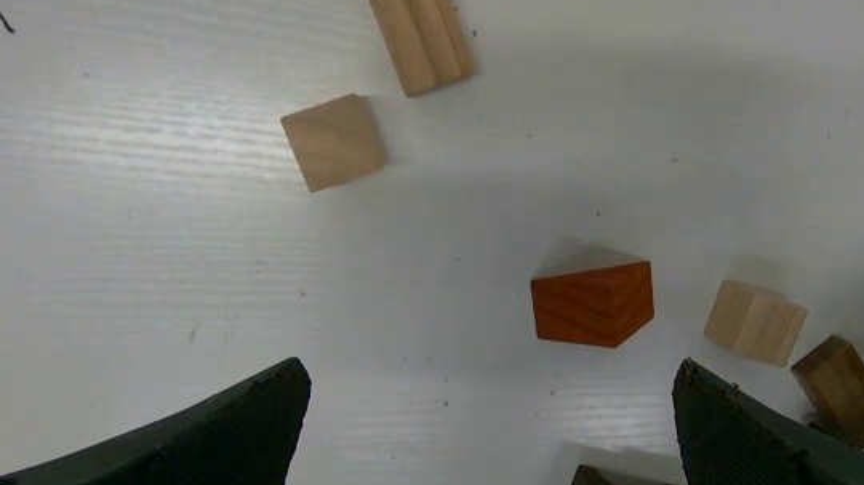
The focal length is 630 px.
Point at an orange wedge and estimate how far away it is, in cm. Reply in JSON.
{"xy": [594, 303], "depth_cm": 27.5}
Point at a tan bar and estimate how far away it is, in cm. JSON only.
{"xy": [412, 7], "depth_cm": 24.2}
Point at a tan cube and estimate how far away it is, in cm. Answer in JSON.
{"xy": [333, 141], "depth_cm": 23.6}
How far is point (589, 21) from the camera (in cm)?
26.7
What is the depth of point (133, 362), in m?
0.273
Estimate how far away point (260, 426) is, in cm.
12.5
